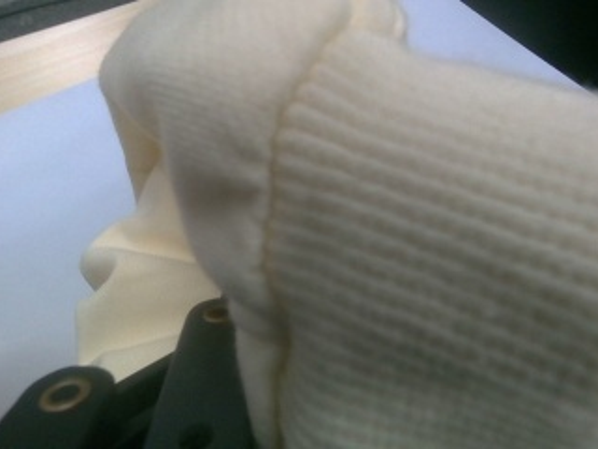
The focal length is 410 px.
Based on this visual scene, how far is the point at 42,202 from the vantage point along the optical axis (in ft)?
0.950

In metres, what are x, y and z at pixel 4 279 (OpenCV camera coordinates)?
(-0.191, 0.036, 0.259)

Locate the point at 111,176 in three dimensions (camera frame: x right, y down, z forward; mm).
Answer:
(-145, -37, 311)

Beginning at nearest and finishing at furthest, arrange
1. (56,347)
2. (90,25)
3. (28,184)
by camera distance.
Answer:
1. (56,347)
2. (28,184)
3. (90,25)

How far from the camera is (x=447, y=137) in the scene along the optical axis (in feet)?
0.161

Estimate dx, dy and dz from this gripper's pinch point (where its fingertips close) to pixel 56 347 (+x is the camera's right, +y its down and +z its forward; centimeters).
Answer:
(-15.7, 6.8, 13.3)

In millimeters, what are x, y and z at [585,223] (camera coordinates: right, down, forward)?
(32, 0, 46)

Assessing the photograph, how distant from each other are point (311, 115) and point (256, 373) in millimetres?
40

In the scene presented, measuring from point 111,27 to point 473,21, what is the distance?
0.443 m

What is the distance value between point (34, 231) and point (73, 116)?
0.107m

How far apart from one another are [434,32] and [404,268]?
53.2 cm

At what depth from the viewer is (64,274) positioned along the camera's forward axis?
0.269 metres

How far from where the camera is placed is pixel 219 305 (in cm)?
9.4

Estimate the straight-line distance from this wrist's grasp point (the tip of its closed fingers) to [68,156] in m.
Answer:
0.280

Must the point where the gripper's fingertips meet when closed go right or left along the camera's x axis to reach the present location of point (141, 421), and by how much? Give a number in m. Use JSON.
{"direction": "left", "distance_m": 0.037}

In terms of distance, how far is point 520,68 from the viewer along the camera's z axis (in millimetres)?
498

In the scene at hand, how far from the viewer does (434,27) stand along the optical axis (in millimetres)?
505

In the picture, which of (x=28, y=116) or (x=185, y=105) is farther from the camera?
(x=28, y=116)

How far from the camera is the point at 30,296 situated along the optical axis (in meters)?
0.257

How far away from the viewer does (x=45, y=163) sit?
30.5 cm

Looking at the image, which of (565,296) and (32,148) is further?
(32,148)

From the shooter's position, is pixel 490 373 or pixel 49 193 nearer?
pixel 490 373

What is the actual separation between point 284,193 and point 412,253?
0.018 meters

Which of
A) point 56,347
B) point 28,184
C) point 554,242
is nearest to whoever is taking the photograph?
point 554,242

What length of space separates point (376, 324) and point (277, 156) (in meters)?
0.026

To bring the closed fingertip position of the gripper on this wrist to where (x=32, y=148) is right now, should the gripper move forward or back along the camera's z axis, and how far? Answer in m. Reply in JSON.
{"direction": "forward", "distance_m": 0.195}

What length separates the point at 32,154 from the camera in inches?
12.06
